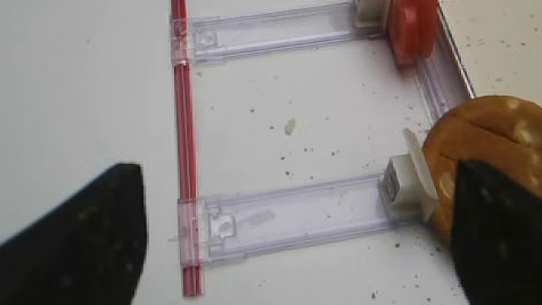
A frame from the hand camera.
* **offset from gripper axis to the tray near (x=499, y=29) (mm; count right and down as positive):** (148, 49)
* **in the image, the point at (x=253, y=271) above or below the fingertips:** below
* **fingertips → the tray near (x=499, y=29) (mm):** 323
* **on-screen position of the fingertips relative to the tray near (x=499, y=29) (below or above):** below
